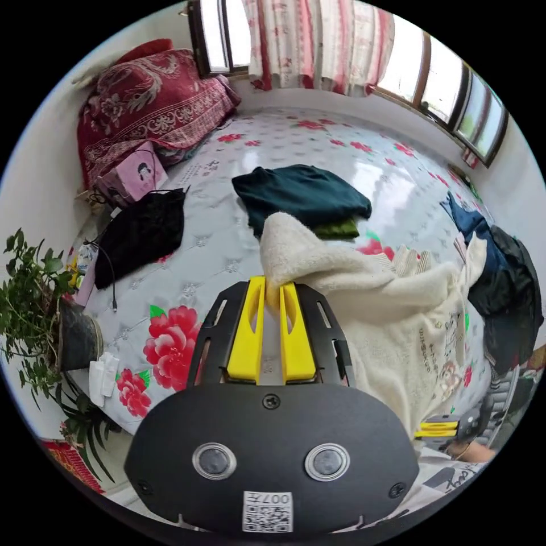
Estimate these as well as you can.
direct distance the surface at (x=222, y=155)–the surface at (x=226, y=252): 544 mm
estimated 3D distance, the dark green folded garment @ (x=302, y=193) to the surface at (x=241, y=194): 168 mm
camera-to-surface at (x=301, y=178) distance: 422 mm
